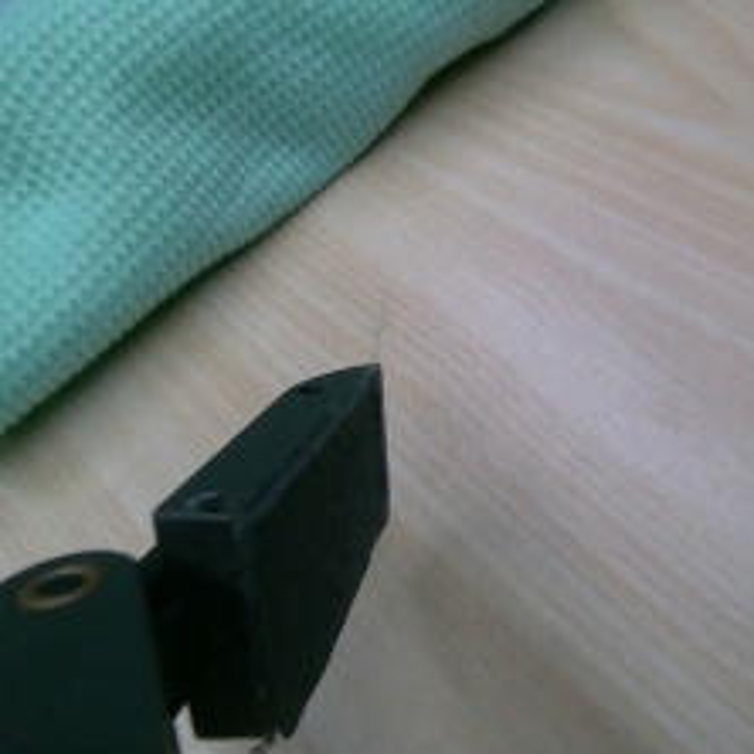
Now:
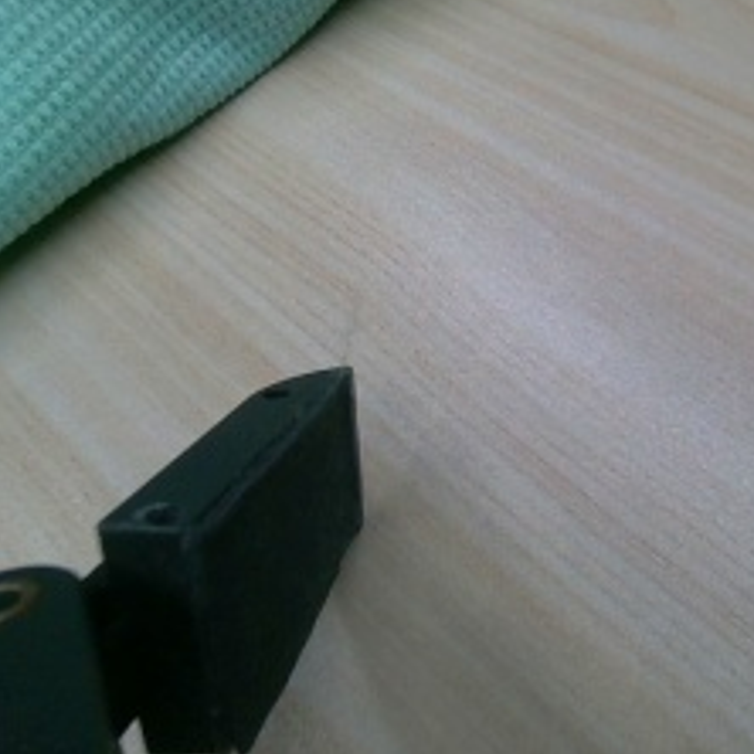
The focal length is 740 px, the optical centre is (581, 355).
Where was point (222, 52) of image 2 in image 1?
[300, 160]
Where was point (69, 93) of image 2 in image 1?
[163, 209]
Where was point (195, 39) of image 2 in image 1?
[276, 150]
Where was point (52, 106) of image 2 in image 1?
[148, 223]
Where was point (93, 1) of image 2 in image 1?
[187, 124]
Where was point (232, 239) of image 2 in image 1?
[307, 342]
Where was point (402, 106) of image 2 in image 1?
[467, 208]
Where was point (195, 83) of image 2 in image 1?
[275, 191]
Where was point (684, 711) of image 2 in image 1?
out of view
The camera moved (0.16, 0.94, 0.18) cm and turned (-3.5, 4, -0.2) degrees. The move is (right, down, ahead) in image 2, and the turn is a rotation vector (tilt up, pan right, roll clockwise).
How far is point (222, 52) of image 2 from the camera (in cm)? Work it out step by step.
Match in image 1: (300, 160)
Lens distortion: small
Corrected for the turn = (300, 160) rotated by (3.5, -4, 0.2) degrees = (234, 103)
Shift in y = 103 - 52 = 51 px
Pixels from centre = 103 - 355 = -252 px
Depth = (focal length · move down - pixels from centre · move ahead) / shift = (740 · 0.94 - (-252) · 0.18) / 51 = (695.6 - (-45.36)) / 51 = 740.96 / 51 = 14.5 cm
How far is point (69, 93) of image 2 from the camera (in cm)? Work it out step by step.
Match in image 1: (163, 209)
Lens distortion: small
Corrected for the turn = (163, 209) rotated by (3.5, -4, 0.2) degrees = (86, 152)
Shift in y = 152 - 93 = 59 px
Pixels from centre = 152 - 355 = -203 px
Depth = (focal length · move down - pixels from centre · move ahead) / shift = (740 · 0.94 - (-203) · 0.18) / 59 = (695.6 - (-36.54)) / 59 = 732.14 / 59 = 12.4 cm
